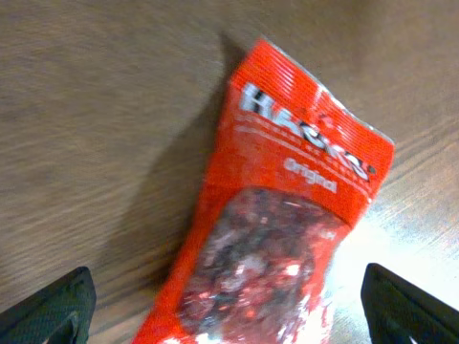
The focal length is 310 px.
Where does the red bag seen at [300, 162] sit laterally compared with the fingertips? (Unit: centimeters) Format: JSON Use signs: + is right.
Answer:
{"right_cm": 3.5}
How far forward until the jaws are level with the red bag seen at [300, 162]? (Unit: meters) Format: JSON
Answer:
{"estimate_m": 0.068}
